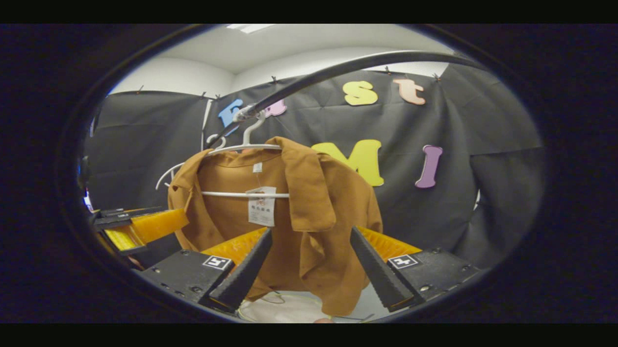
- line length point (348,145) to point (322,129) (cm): 20.6
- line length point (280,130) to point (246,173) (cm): 94.6
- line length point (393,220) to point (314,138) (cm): 75.5
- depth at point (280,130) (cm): 115.9
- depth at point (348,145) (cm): 92.5
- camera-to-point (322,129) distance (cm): 98.7
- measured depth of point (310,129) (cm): 102.4
